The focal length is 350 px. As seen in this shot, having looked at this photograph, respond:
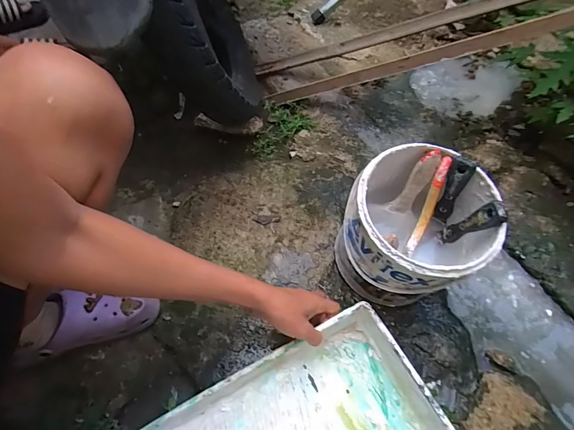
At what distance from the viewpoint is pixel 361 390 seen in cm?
50.0

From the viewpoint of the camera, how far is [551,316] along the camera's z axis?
0.564m

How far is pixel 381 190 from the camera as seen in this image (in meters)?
0.563

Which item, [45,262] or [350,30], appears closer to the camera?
[45,262]

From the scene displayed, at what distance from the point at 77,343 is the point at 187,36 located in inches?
17.96

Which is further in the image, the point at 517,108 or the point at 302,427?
the point at 517,108

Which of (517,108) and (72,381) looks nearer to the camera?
(72,381)

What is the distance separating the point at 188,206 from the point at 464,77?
770 millimetres

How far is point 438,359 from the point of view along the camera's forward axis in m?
0.524

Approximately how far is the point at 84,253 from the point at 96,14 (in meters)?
0.210

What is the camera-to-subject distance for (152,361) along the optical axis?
1.787 feet

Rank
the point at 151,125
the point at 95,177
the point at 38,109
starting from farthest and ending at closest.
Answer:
the point at 151,125 → the point at 95,177 → the point at 38,109

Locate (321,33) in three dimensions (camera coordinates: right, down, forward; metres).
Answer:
(0.094, -0.501, 0.976)

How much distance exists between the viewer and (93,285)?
1.064ft

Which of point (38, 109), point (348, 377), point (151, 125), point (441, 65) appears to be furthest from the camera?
point (441, 65)

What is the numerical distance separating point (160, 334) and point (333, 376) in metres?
0.273

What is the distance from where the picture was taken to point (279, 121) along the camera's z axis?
801 mm

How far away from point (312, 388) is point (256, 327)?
0.401ft

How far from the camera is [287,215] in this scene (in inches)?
25.81

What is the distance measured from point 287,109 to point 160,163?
310 mm

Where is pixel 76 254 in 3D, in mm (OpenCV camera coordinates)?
(-182, 34, 306)

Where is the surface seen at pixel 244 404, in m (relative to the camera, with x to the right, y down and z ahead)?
(-0.058, 0.256, 0.477)

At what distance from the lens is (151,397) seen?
519 mm
